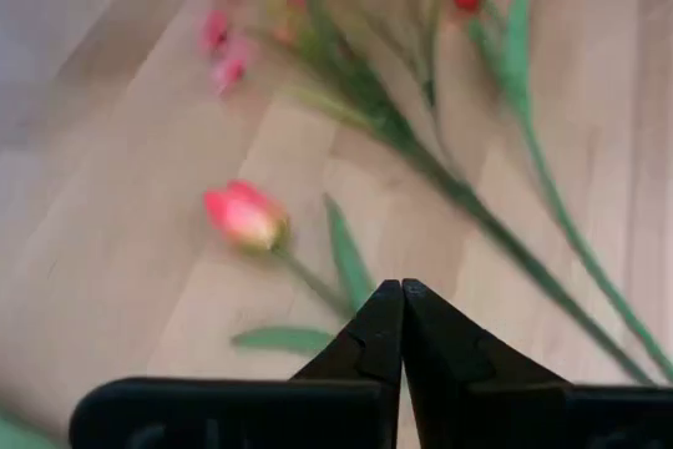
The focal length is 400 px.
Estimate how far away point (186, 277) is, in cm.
22.1
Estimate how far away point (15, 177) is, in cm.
23.7
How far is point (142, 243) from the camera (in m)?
0.227
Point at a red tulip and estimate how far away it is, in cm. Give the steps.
Position in the image: (248, 216)
Edges: (211, 191), (282, 242)
Span in pixels = sqrt((282 - 211)**2 + (242 - 191)**2) = 87 px
Actual span ~ 4.7 cm
Distance from the camera = focal length * actual span / span in pixels = 400 * 4.7 / 87 = 21.6 cm
